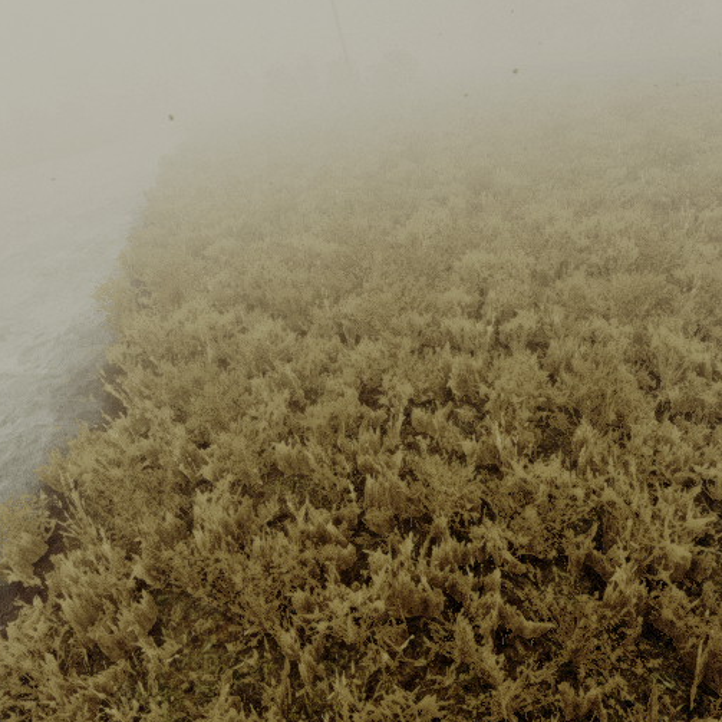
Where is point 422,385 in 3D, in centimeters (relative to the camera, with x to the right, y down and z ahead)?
(56, 21, 436)

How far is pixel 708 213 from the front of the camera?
6.03 m

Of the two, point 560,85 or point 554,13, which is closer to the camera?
point 560,85

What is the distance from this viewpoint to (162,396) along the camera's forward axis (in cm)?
457

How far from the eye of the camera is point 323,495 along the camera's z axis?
389 cm

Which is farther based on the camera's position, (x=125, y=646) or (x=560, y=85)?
(x=560, y=85)

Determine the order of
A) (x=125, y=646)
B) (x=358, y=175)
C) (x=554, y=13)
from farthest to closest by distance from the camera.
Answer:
1. (x=554, y=13)
2. (x=358, y=175)
3. (x=125, y=646)

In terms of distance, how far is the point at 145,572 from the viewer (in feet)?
10.6

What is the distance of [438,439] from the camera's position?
4.18 meters

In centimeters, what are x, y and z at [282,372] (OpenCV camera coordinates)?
(-86, 11, 490)

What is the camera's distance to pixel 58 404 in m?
5.49

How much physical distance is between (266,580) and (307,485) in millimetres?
951

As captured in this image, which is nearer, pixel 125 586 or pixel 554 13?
pixel 125 586

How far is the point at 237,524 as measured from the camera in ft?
11.5

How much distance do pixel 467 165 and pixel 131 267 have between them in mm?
7562

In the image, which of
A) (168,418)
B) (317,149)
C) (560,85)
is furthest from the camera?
(560,85)

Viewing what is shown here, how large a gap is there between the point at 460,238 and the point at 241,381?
161 inches

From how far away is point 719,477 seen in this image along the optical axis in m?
3.34

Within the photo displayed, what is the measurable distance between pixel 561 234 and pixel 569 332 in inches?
98.6

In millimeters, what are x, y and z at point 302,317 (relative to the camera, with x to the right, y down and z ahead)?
(-778, -576, 5915)

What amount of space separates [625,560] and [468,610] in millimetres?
964

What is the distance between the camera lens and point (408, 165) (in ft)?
36.6

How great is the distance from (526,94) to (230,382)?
1998 centimetres
